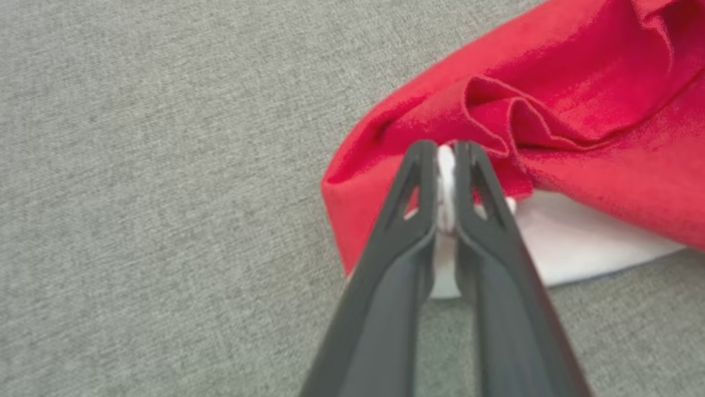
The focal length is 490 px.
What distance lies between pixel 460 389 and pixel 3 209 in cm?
13.7

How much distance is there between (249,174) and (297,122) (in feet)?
0.070

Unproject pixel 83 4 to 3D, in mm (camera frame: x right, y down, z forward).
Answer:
(-100, -73, 190)

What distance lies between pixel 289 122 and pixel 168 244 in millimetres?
47

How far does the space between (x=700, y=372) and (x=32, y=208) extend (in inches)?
7.26

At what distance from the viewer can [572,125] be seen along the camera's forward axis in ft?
0.397

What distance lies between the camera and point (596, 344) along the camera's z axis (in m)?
0.119

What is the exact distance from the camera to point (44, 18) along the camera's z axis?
7.48 inches

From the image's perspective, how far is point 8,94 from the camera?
17.5cm

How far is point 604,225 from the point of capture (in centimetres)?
12.5

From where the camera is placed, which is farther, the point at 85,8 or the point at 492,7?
the point at 85,8

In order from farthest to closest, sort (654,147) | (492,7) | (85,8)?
(85,8) → (492,7) → (654,147)

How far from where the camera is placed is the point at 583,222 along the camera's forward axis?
127 mm

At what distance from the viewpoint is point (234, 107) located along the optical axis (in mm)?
159

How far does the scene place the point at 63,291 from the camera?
14.2 cm

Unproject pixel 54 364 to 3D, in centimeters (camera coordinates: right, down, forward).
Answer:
(-7.1, 4.0, 13.5)

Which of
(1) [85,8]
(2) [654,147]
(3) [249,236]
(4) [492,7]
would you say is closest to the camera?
(2) [654,147]

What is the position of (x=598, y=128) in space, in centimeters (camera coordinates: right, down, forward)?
(6.5, -1.8, 12.0)

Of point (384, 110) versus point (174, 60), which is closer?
point (384, 110)

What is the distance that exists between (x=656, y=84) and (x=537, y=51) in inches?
1.32

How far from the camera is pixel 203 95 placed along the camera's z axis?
16.3 cm

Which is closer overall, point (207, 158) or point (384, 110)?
point (384, 110)
